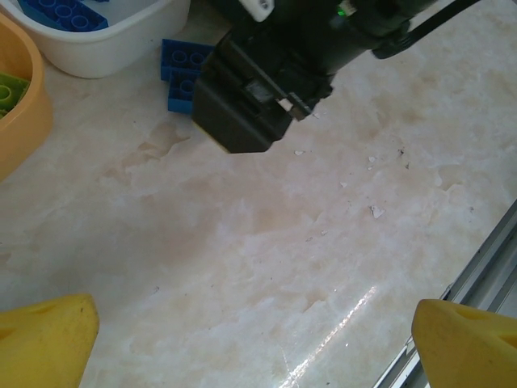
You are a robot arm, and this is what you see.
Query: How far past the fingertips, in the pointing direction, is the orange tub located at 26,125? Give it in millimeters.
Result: Approximately 138 mm.
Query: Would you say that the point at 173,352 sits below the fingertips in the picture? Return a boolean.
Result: True.
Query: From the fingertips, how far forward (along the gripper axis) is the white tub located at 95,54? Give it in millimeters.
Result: Approximately 196 mm.
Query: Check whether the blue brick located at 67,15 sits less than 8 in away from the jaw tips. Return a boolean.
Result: False
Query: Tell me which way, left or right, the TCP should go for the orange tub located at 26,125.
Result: Left.
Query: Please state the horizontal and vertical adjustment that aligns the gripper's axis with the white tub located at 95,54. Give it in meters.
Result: Left: 0.124 m and up: 0.064 m.
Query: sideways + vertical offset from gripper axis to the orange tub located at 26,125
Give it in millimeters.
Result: Left: 153 mm and up: 23 mm.
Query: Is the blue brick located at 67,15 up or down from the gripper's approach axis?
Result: Up.
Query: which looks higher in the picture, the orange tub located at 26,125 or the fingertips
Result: The orange tub located at 26,125.
